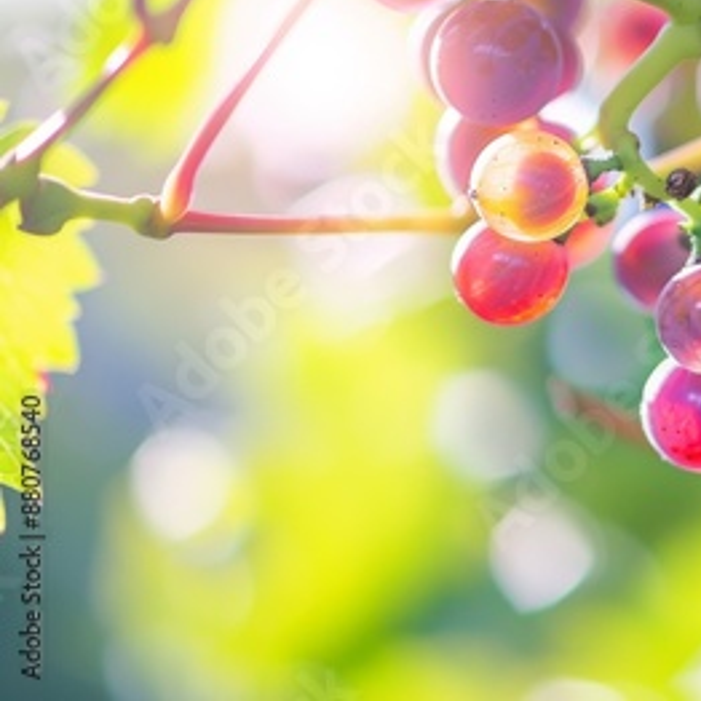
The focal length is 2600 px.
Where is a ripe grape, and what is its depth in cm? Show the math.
Position in the image: (496, 60)
Edge pixels: (434, 44), (560, 76)
Apparent size = sqrt((560 - 434)^2 + (76 - 44)^2) = 130 px
Real size ≈ 1.7 cm
Depth = focal length * real size / apparent size = 2600 * 1.7 / 130 = 34.0 cm
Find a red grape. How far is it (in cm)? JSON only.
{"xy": [699, 418], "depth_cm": 35.0}
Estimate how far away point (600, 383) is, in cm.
47.7
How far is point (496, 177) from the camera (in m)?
0.330
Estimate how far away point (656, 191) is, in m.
0.334
